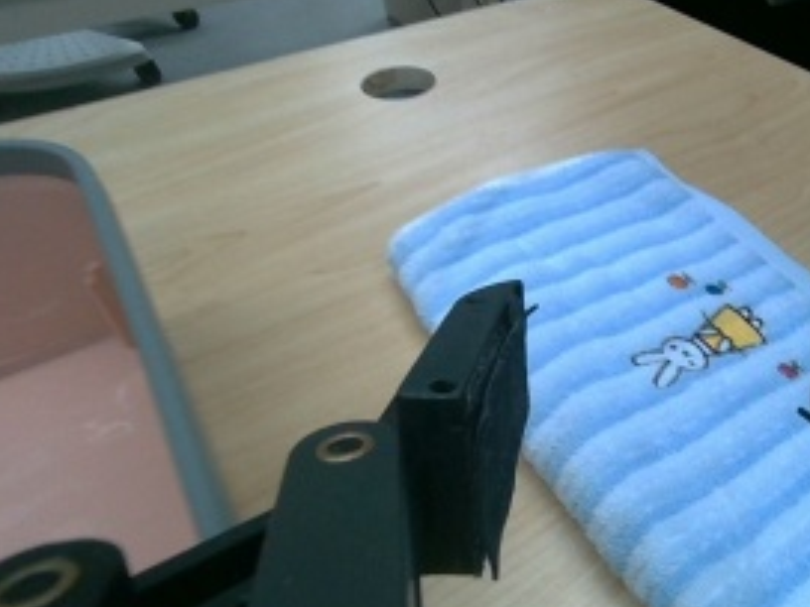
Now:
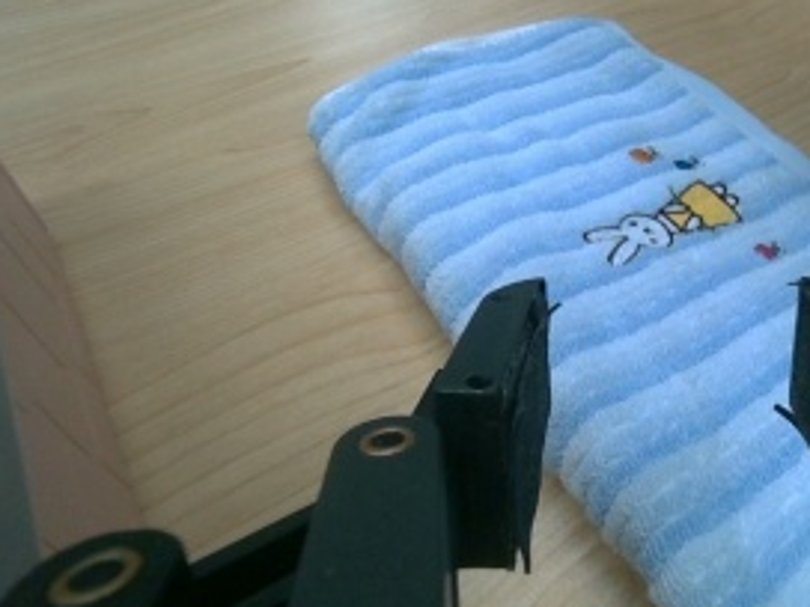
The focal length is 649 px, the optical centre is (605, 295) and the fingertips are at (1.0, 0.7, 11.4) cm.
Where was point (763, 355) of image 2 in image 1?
[790, 469]
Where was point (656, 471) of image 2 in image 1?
[707, 578]
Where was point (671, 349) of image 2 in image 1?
[712, 464]
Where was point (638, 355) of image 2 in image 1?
[685, 471]
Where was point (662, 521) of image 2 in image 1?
out of view
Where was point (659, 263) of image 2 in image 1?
[698, 384]
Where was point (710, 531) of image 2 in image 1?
out of view
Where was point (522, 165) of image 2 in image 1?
[576, 292]
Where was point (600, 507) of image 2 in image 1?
out of view
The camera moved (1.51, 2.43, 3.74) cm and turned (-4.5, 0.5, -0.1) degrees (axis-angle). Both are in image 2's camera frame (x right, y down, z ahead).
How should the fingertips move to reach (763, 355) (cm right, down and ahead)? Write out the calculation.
Match in image 1: (790, 469)
Lens distortion: small
With the camera's turn undone = (790, 469) rotated by (4.5, -0.5, 0.1) degrees = (780, 415)
Shift in y = 415 - 355 = 60 px
Pixels from centre = 415 - 295 = 120 px
Depth = (focal length * move down - pixels from centre * move ahead) / shift = (649 * 2.43 - 120 * 3.74) / 60 = (1577.07 - 448.8) / 60 = 1128.27 / 60 = 18.8 cm
Right of the camera = (x - centre x) * depth / focal length = (763 - 605) * 18.8 / 649 = 4.6 cm
Down from the camera = (y - centre y) * depth / focal length = (355 - 295) * 18.8 / 649 = 1.7 cm
From the fingertips = (right, down, depth) - fingertips = (4.6, 1.7, 18.8) - (1.0, 0.7, 11.4) = (3.6, 1.0, 7.4) cm
Between the fingers? no
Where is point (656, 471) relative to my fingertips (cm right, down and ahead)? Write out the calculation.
Match in image 1: (707, 578)
Lens distortion: small
With the camera's turn undone = (707, 578) rotated by (4.5, -0.5, 0.1) degrees = (698, 519)
Shift in y = 519 - 471 = 48 px
Pixels from centre = 519 - 295 = 224 px
Depth = (focal length * move down - pixels from centre * move ahead) / shift = (649 * 2.43 - 224 * 3.74) / 48 = (1577.07 - 837.76) / 48 = 739.31 / 48 = 15.4 cm
Right of the camera = (x - centre x) * depth / focal length = (656 - 605) * 15.4 / 649 = 1.2 cm
Down from the camera = (y - centre y) * depth / focal length = (471 - 295) * 15.4 / 649 = 4.2 cm
From the fingertips = (right, down, depth) - fingertips = (1.2, 4.2, 15.4) - (1.0, 0.7, 11.4) = (0.2, 3.5, 4.0) cm
Between the fingers? no
